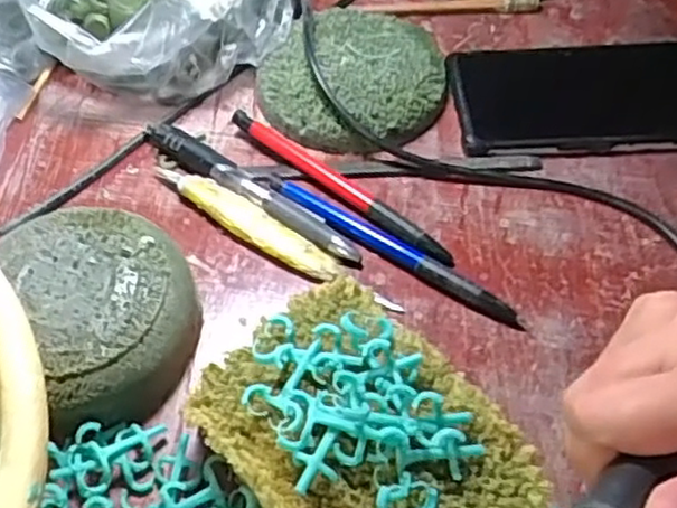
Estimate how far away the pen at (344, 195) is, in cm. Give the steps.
Edge pixels: (233, 113), (454, 266)
True size parallel to the image plane ~ 14.1 cm
Size in the image = sqrt((454 - 233)**2 + (266 - 113)**2) = 269 px
Focal length ~ 760 px
Depth = focal length * true size / size in the image = 760 * 14.1 / 269 = 39.8 cm
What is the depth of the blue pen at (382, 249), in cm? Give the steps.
Edge pixels: (275, 184), (521, 324)
True size parallel to the image plane ~ 13.9 cm
Size in the image = sqrt((521 - 275)**2 + (324 - 184)**2) = 283 px
Depth = focal length * true size / size in the image = 760 * 13.9 / 283 = 37.3 cm
